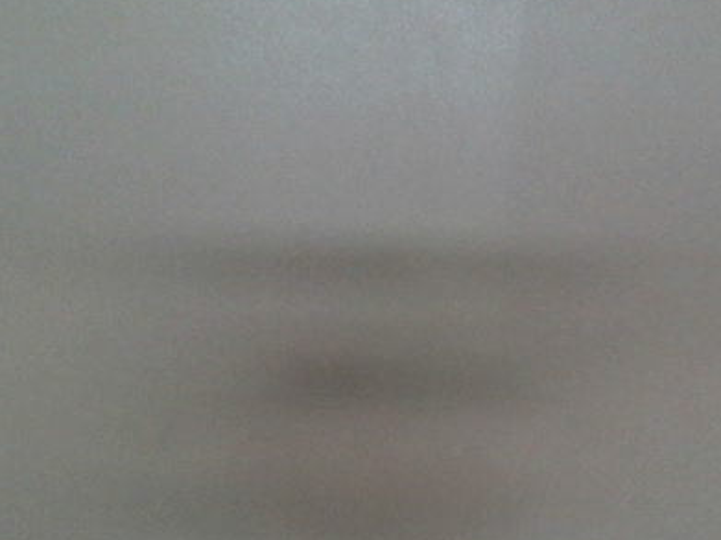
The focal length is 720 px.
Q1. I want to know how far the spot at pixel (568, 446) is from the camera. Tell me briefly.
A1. 57.9 cm.

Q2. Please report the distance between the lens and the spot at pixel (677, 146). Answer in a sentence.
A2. The camera is 52.2 cm from the spot at pixel (677, 146).

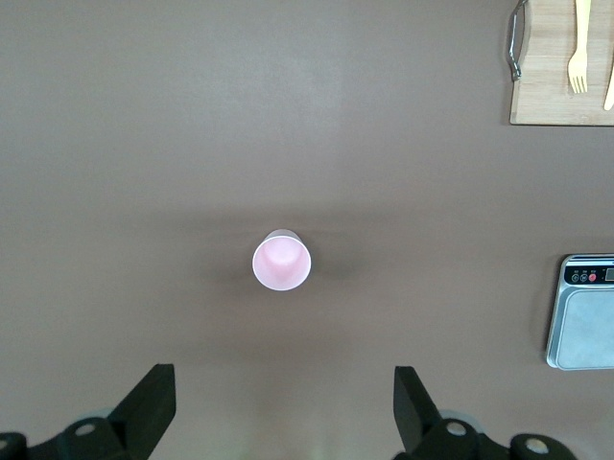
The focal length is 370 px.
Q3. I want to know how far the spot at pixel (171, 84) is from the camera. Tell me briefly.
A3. 50.0 cm.

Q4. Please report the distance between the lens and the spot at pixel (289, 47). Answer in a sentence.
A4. The camera is 49.8 cm from the spot at pixel (289, 47).

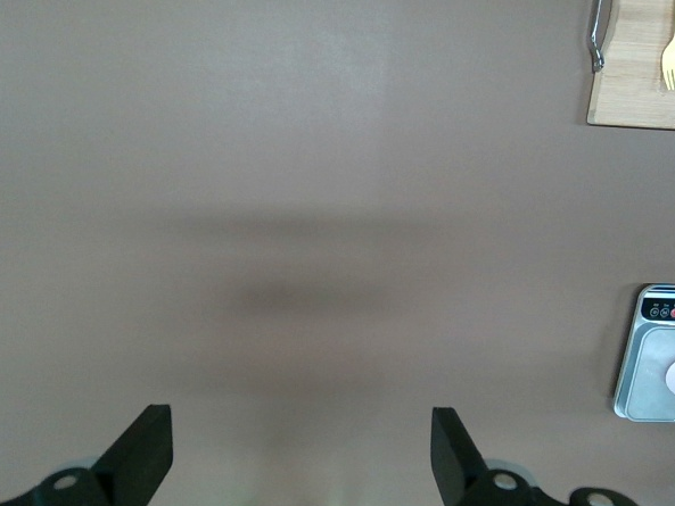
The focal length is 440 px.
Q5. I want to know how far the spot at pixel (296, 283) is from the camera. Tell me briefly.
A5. 57.2 cm.

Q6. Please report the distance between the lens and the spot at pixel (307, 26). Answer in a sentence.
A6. The camera is 49.1 cm from the spot at pixel (307, 26).

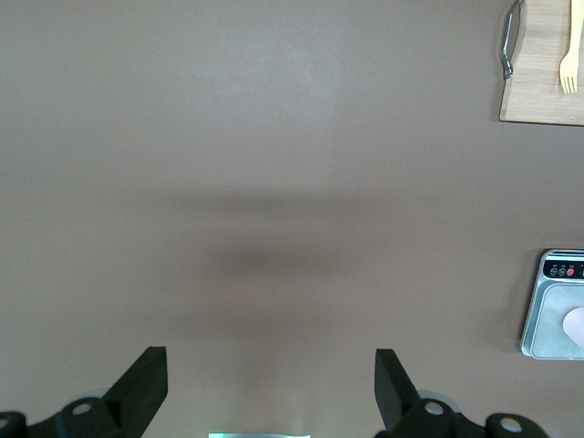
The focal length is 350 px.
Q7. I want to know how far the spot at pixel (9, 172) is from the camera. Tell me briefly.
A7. 52.2 cm.

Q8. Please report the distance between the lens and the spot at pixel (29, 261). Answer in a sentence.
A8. The camera is 55.9 cm from the spot at pixel (29, 261).

